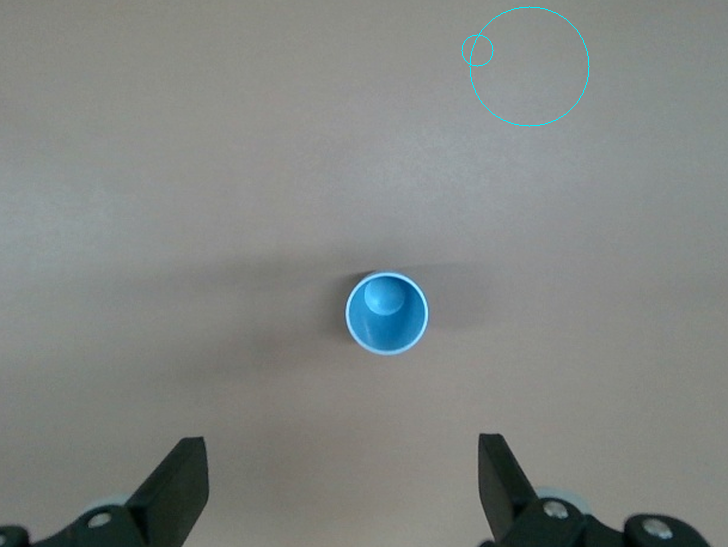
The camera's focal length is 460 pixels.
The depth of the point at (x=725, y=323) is 21.3 in.
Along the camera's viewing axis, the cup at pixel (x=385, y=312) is 21.7 in out.
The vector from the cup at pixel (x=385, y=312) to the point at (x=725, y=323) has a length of 16.1 in.
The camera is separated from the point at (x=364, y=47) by 20.2 in.
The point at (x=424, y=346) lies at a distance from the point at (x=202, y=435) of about 11.8 in.
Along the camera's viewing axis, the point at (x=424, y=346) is 22.0 in out.
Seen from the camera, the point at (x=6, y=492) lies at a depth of 23.6 in.
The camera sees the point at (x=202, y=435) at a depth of 22.9 in.
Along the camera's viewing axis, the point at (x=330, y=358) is 22.2 in out.
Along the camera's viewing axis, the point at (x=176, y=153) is 21.1 in out.
